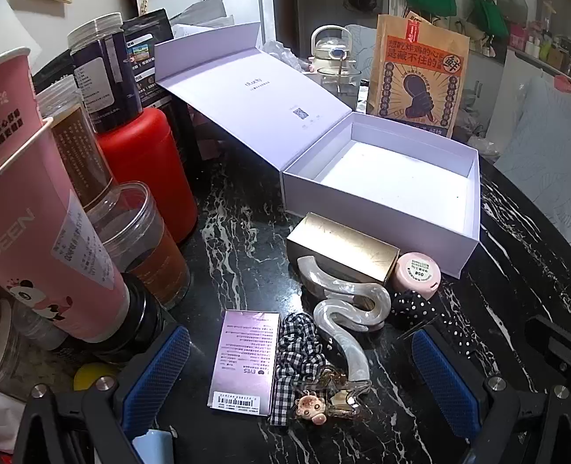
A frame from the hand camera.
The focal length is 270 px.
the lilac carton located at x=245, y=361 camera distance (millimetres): 190
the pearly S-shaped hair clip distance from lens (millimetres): 194
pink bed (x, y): not in view
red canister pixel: x=150, y=170
